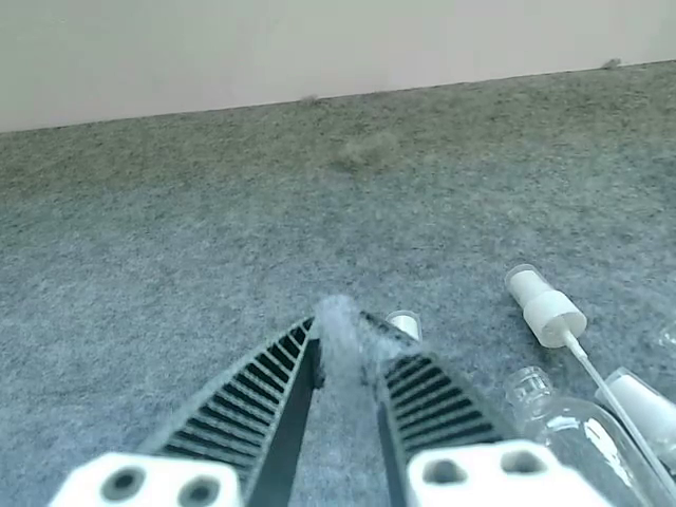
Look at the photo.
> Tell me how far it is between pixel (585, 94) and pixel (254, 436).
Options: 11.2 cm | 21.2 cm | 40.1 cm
40.1 cm
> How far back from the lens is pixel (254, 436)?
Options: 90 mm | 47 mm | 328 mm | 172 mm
90 mm
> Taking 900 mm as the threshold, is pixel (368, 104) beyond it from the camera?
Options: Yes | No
No
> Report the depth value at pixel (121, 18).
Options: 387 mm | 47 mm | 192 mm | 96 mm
387 mm
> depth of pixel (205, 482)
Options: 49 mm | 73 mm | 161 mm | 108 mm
73 mm
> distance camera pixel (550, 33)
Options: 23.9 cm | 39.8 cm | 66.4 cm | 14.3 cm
39.8 cm
